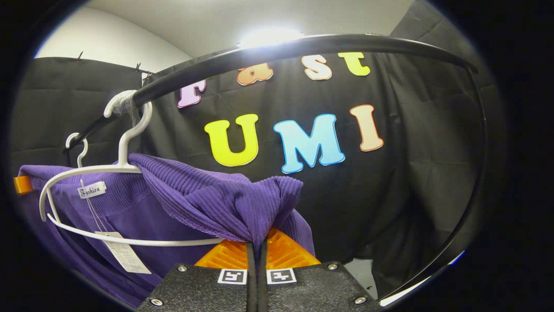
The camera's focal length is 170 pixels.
> Which object has the greater depth, the surface at x=240, y=78 or the surface at x=277, y=232?
The surface at x=240, y=78.
> Find the depth of the surface at x=378, y=166. A rough figure will do. Don't use digits.
Seven hundred fifty-nine millimetres.
> Tell me if the surface at x=264, y=27 is beyond 960 millimetres from the camera. Return a boolean.
True
> Would the surface at x=301, y=101 be more than 1000 millimetres from the camera in this shot? Return a boolean.
False
